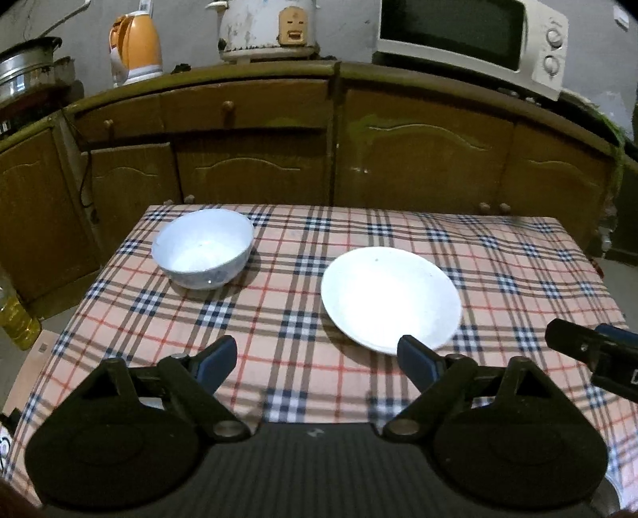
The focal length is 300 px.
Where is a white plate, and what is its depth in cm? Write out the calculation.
Location: (379, 294)
Opposite edges: (322, 278), (459, 323)
Apparent size = sqrt((459 - 322)**2 + (323 - 278)**2) = 144 px
True size ~ 15.3 cm
Depth = focal length * true size / apparent size = 300 * 15.3 / 144 = 31.9 cm
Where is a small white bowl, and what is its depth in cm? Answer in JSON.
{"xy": [202, 249], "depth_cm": 38.5}
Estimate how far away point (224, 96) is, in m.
0.513
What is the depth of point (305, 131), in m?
0.575
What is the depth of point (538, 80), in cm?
43.7
